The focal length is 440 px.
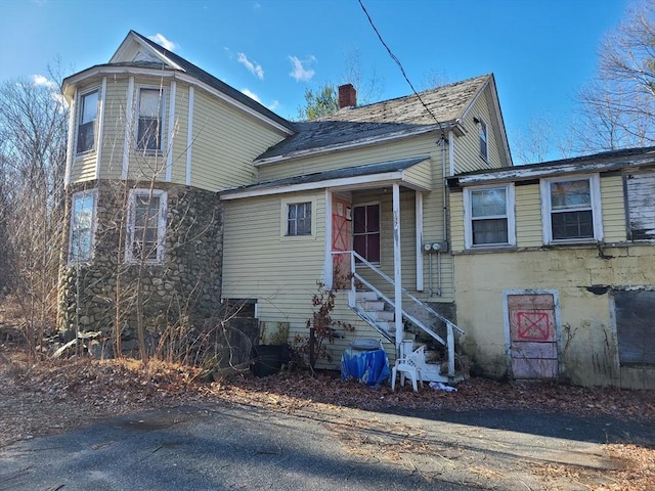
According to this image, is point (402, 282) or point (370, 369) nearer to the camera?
point (370, 369)

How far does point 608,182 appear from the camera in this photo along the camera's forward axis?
8.45 meters

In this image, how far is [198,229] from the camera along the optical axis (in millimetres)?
11617

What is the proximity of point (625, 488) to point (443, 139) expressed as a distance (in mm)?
8068

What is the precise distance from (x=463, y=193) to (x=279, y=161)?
563cm

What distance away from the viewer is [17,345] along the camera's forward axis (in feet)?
36.6

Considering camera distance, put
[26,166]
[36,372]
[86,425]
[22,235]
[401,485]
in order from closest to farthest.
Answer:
1. [401,485]
2. [86,425]
3. [36,372]
4. [22,235]
5. [26,166]

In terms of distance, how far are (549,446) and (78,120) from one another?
12663 mm

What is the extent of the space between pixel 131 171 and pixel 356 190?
18.4 ft

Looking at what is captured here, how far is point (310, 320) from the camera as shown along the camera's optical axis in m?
9.88

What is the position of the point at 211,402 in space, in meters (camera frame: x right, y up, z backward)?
(-1.80, -2.43, -6.84)

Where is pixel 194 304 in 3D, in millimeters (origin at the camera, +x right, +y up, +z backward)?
(-3404, -1511, -11328)

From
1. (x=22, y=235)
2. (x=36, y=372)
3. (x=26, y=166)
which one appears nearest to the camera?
(x=36, y=372)

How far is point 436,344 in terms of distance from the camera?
952 cm

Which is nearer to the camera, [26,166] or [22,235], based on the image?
[22,235]

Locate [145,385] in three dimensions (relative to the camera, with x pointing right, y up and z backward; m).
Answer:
(-3.00, -2.30, -7.27)

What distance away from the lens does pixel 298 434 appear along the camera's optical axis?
538 centimetres

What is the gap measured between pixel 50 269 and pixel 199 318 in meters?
3.41

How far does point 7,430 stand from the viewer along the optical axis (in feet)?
17.4

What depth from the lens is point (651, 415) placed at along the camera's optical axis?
21.2ft

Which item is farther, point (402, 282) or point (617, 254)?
point (402, 282)

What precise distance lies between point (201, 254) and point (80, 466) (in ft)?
25.2

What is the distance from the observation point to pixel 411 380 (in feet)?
25.6
